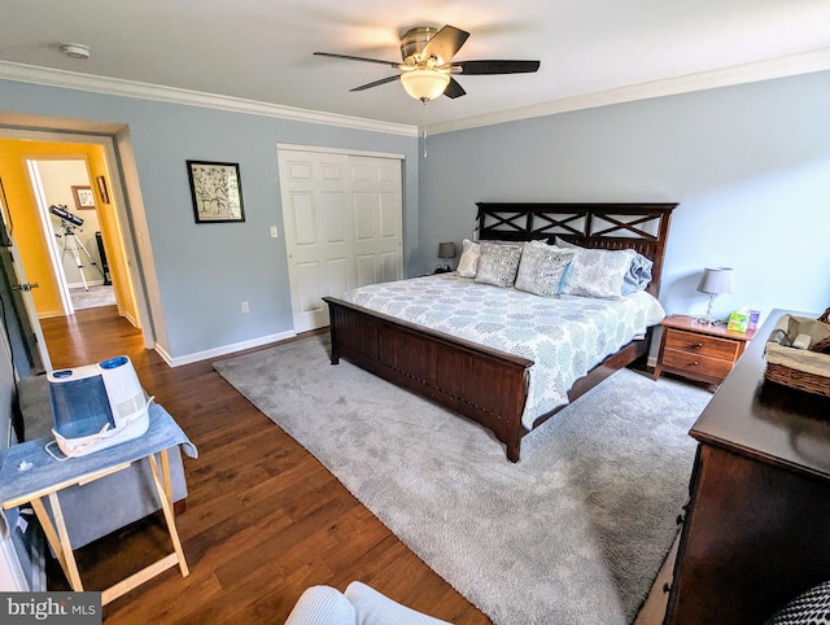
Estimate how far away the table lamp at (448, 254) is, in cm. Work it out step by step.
Edge pixels: (447, 241), (447, 271)
Physical span ~ 37.3 cm
Span in the image = 271 - 241 = 30 px
Focal length ~ 390 px
Distance = focal length * physical span / span in the image = 390 * 37.3 / 30 = 484.9 cm
